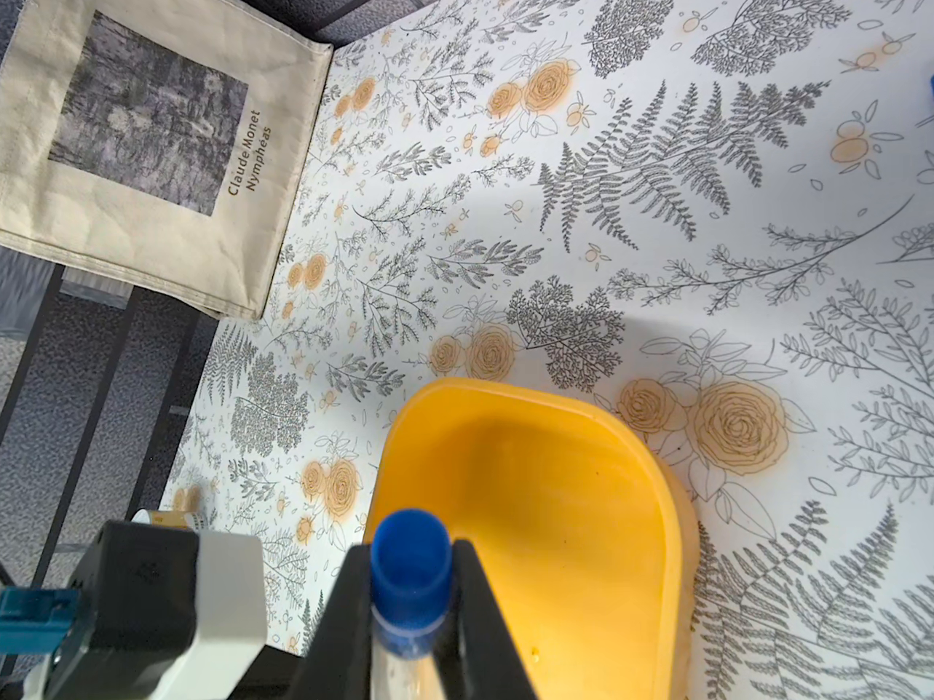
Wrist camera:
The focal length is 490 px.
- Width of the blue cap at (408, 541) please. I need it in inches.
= 0.5
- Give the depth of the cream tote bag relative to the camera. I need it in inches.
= 21.7
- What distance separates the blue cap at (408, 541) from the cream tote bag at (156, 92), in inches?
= 23.6
